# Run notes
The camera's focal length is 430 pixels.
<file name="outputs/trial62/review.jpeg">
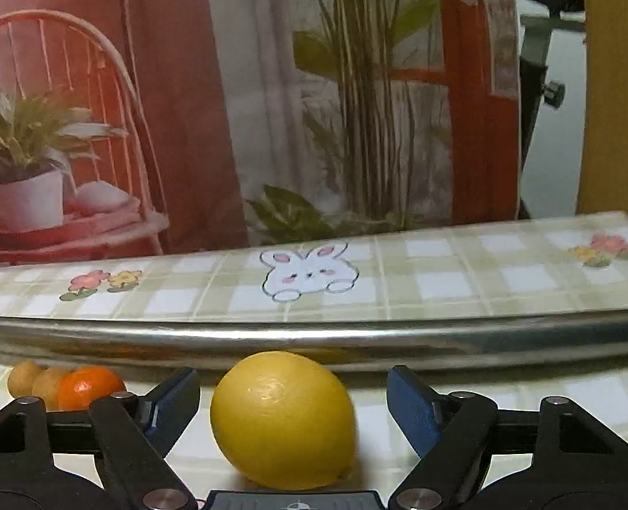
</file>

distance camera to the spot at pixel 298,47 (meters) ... 0.50
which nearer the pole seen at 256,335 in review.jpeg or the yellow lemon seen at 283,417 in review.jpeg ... yellow lemon
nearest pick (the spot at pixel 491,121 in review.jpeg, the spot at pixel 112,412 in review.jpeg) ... spot at pixel 112,412 in review.jpeg
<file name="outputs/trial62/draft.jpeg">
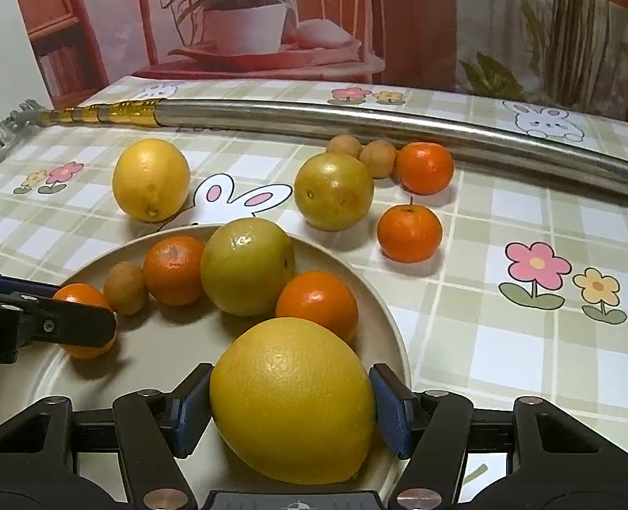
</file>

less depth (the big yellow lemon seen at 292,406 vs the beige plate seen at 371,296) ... big yellow lemon
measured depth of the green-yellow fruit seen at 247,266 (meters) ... 0.19
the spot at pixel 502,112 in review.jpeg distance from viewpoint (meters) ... 0.54
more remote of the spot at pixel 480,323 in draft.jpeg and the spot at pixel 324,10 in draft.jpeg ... spot at pixel 324,10 in draft.jpeg
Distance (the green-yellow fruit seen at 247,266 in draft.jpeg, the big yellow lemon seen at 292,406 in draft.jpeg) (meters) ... 0.10
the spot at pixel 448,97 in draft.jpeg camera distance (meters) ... 0.44
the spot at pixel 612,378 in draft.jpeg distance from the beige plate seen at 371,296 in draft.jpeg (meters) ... 0.13
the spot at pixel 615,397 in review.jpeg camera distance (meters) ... 0.18
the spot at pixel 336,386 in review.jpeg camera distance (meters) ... 0.16
